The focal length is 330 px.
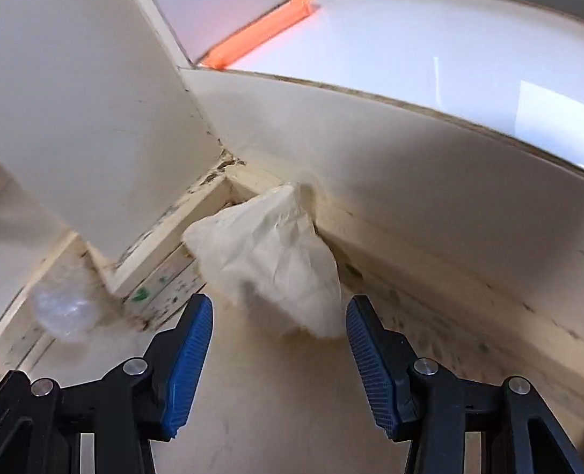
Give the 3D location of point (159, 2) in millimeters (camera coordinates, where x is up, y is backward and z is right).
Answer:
(155, -167, -86)

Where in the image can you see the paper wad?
(269, 268)

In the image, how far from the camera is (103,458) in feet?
0.15

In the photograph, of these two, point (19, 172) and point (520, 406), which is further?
point (19, 172)

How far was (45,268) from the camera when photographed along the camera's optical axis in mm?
286

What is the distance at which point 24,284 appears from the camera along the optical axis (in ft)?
0.90

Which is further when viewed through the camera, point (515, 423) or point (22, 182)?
point (22, 182)

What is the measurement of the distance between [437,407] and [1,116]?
248mm

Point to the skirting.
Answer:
(156, 244)

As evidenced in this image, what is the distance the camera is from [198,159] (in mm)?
262

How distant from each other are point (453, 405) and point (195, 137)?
24.9 centimetres

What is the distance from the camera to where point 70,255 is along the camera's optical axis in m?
0.30

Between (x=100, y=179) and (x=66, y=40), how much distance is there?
0.10m

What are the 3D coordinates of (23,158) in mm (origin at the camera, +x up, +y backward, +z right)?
(49, -159, -174)

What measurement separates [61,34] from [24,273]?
0.26 metres

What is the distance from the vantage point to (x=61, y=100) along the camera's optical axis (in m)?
0.16

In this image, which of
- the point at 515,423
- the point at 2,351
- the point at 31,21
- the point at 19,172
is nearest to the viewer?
the point at 515,423

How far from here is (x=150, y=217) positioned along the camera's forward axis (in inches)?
10.11

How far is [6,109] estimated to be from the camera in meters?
0.14

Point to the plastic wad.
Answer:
(66, 309)
